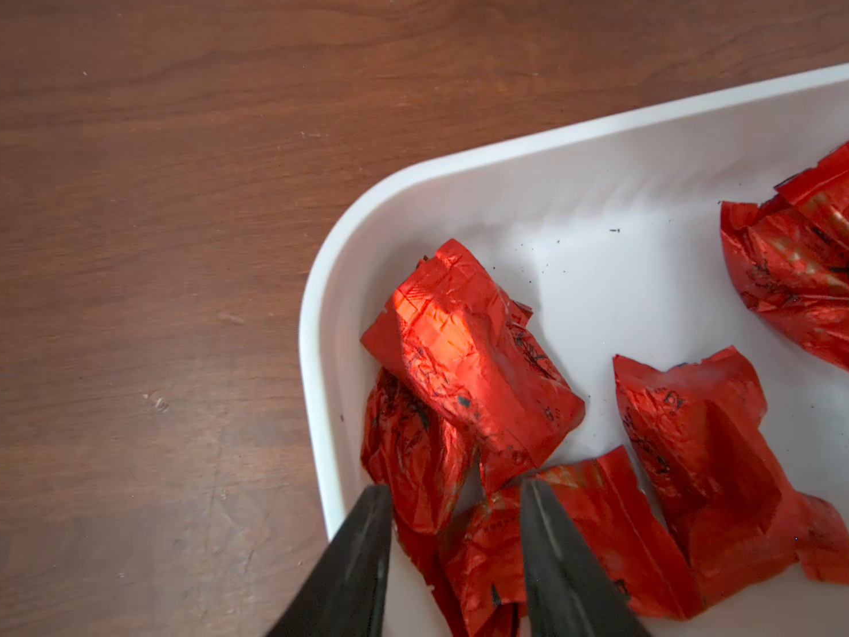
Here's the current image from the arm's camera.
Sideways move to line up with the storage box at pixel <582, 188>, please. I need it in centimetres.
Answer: It's 4.9 centimetres to the right.
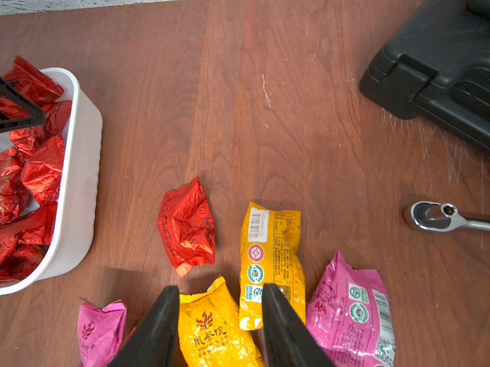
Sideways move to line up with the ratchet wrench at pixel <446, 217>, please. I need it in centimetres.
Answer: It's 19.1 centimetres to the right.
